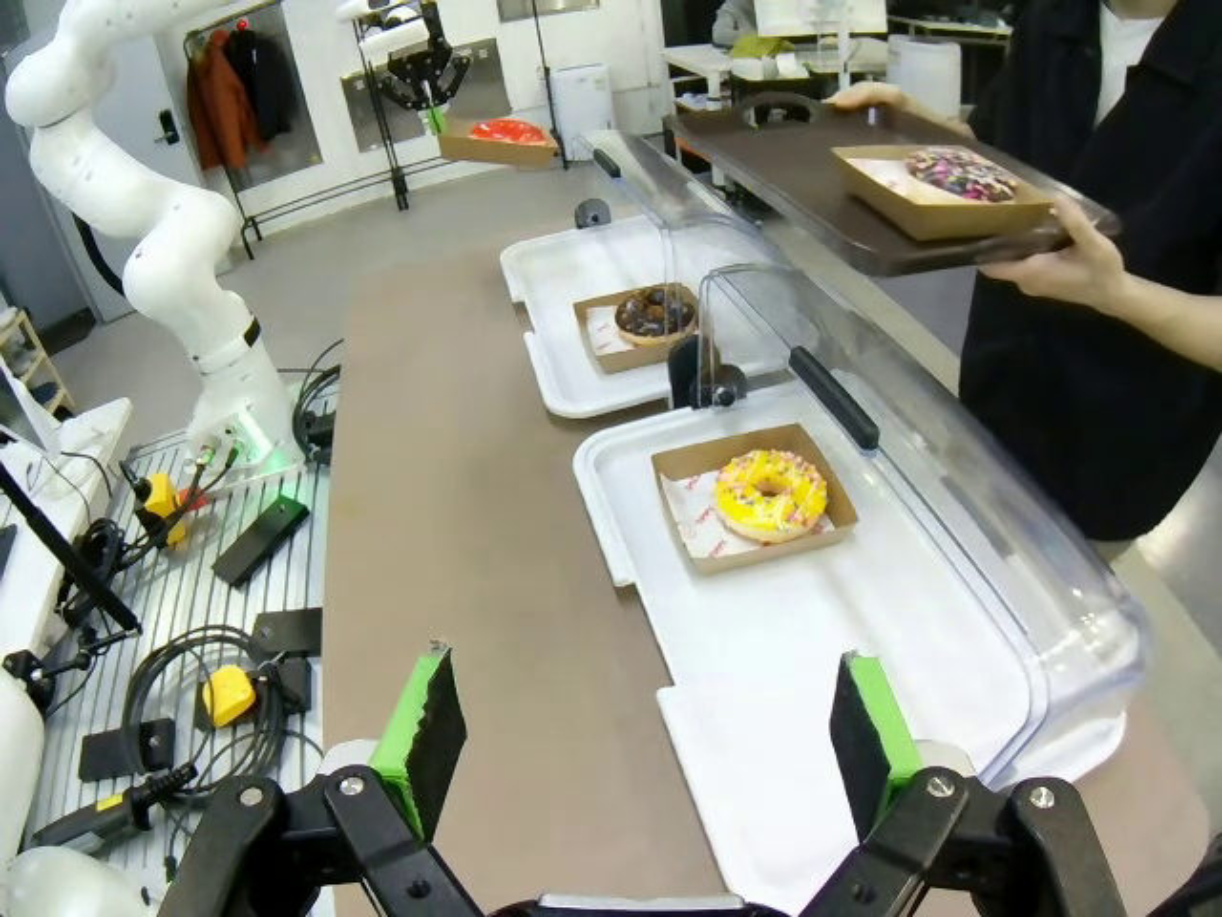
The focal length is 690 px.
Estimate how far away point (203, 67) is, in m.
2.920
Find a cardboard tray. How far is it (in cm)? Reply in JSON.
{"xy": [707, 457], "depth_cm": 62.0}
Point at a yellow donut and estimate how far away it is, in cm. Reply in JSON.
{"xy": [770, 495], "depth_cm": 56.8}
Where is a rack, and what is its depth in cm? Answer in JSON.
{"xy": [312, 199], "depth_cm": 371.8}
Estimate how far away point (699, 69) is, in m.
2.858
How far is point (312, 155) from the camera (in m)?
3.556
